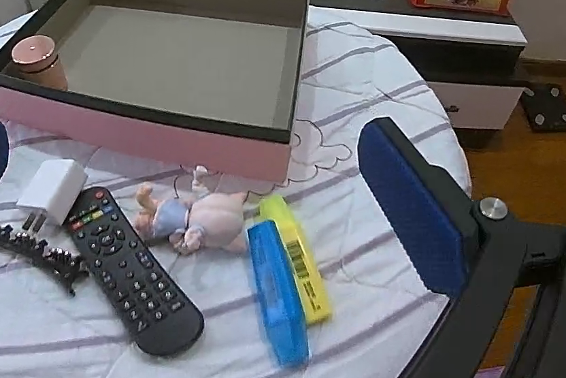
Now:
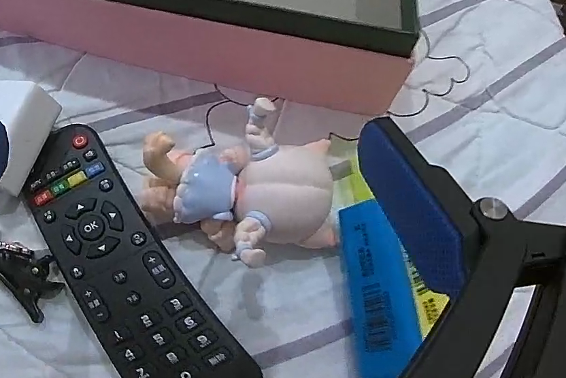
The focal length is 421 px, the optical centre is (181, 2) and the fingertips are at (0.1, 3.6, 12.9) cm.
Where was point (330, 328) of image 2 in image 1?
[244, 298]
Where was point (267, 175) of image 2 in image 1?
[204, 205]
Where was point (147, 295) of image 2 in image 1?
[137, 272]
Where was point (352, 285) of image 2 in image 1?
[257, 273]
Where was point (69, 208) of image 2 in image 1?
[93, 230]
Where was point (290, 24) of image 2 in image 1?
[226, 129]
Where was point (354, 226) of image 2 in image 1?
[255, 236]
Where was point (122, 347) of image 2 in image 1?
[122, 301]
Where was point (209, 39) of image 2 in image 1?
[178, 138]
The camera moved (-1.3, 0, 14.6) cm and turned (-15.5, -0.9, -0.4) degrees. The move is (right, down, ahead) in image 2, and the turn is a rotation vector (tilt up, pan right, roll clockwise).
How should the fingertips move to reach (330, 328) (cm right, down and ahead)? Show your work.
In image 1: (244, 298)
Lens distortion: noticeable, but triangulation still works here
With the camera's turn undone = (244, 298) rotated by (15.5, 0.9, 0.4) degrees = (241, 153)
Disparity in y = 153 - 328 = -175 px
Pixels from centre = 153 - 2 = 151 px
Depth = (focal length * move down - pixels from centre * move ahead) / disparity = (421 * 0 - 151 * 14.6) / (-175) = (0 - 2204.6) / (-175) = -2204.6 / (-175) = 12.6 cm
Right of the camera: about 6.2 cm
Down from the camera: about 13.4 cm
Offset = (right, down, depth) - fingertips = (6.2, 13.4, 12.6) - (0.1, 3.6, 12.9) = (6.1, 9.8, -0.3) cm
Would closing now pinch that exact spot? no
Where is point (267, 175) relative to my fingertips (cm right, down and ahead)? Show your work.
In image 1: (204, 205)
Lens distortion: too large to triangulate
Depth by eye: about 14.2 cm
Right of the camera: about 3.1 cm
Down from the camera: about 6.3 cm
Offset = (right, down, depth) - fingertips = (3.1, 6.3, 14.2) - (0.1, 3.6, 12.9) = (3.0, 2.7, 1.3) cm
Would closing now pinch that exact spot? no
